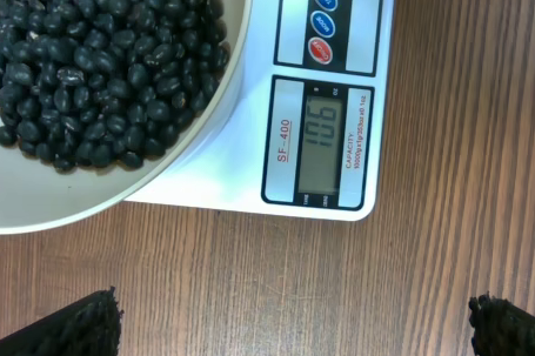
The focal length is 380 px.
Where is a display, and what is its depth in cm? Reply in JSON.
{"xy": [319, 165], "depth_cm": 20.4}
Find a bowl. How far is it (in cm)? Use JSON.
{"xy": [0, 194], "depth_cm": 15.1}
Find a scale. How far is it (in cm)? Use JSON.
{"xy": [287, 162], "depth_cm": 20.2}
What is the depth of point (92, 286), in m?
0.225
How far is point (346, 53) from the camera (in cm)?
20.3
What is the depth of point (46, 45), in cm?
16.4
